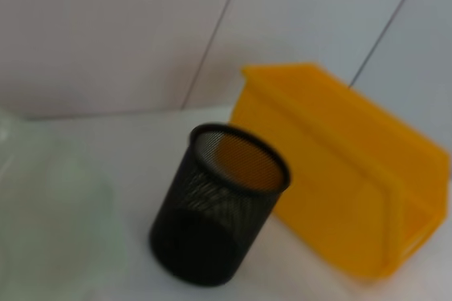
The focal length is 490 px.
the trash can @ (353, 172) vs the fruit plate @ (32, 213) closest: The fruit plate
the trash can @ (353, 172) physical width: 25.9 centimetres
